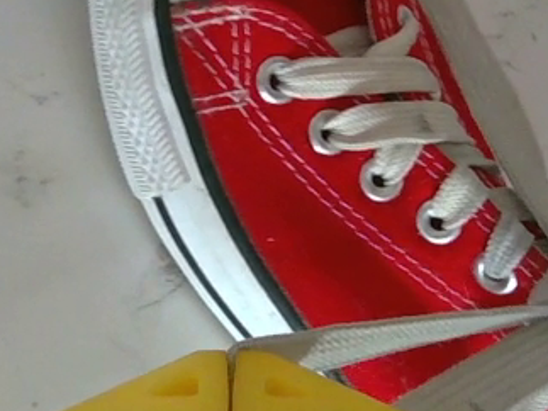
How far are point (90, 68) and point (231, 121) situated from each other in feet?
0.136

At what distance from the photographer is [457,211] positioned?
0.472 ft

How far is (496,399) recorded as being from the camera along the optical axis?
0.363ft

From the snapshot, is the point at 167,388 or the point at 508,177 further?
the point at 508,177

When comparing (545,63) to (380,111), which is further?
(545,63)

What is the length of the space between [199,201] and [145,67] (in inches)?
1.16

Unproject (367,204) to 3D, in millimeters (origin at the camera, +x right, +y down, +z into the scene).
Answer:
(21, 0, 150)

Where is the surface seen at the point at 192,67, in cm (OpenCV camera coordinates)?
(-1.6, -2.8, 13.2)

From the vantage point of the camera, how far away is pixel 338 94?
143 mm

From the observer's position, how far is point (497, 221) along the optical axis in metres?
0.142

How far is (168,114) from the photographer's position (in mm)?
133

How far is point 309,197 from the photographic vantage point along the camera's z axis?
0.146 metres

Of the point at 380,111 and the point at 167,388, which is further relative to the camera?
the point at 380,111

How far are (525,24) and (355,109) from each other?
0.516 feet

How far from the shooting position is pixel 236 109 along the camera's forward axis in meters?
0.137

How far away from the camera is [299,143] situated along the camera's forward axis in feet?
0.472

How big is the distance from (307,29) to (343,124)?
22mm
